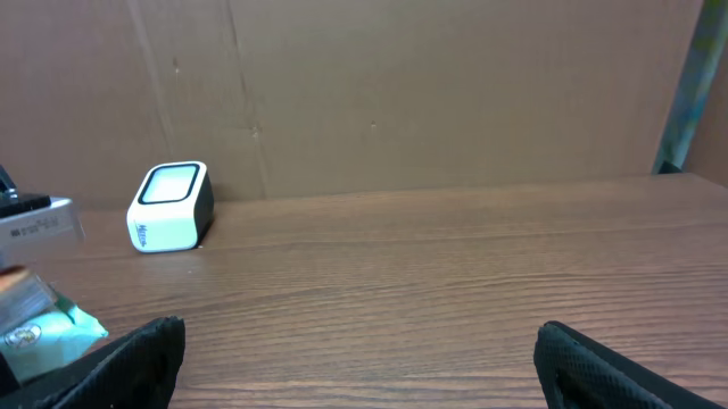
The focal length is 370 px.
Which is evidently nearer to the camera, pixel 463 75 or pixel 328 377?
pixel 328 377

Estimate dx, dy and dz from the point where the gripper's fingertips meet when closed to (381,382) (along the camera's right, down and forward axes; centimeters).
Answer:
(1.7, 10.8, 19.8)

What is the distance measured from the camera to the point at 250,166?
62.4 cm

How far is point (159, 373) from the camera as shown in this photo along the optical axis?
0.281 ft

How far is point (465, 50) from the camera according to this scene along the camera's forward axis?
0.544 m

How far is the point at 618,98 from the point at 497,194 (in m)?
0.239

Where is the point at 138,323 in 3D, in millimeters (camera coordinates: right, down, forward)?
(-228, 123, 375)

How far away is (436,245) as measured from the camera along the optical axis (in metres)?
0.469

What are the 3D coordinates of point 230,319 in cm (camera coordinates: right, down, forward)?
(-13.2, 11.8, 37.1)

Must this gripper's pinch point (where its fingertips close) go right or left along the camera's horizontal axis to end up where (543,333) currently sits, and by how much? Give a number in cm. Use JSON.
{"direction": "right", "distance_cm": 4.6}

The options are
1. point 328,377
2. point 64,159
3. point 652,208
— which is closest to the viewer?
point 328,377

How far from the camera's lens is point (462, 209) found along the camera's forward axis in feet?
1.831

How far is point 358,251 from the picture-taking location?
470 millimetres

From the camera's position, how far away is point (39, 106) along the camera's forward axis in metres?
0.584

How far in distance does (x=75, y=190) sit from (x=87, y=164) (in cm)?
6.1

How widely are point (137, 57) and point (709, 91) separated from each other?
0.889m

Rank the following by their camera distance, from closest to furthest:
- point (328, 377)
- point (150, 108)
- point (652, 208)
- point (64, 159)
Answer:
1. point (328, 377)
2. point (652, 208)
3. point (150, 108)
4. point (64, 159)

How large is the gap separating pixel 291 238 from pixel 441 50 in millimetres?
350

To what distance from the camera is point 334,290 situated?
40.1cm

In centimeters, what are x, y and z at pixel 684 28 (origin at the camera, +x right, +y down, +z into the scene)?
(46.9, -25.3, 53.1)

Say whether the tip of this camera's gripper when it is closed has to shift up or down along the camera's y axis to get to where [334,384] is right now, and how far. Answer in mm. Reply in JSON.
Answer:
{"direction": "down", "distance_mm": 110}

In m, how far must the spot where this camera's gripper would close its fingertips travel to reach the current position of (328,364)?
0.242

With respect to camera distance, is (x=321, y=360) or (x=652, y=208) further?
(x=652, y=208)

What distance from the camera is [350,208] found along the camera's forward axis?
584 mm

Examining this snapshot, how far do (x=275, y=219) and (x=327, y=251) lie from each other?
13.2cm

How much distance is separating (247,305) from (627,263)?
42.2 centimetres

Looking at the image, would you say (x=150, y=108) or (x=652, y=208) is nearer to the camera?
(x=652, y=208)
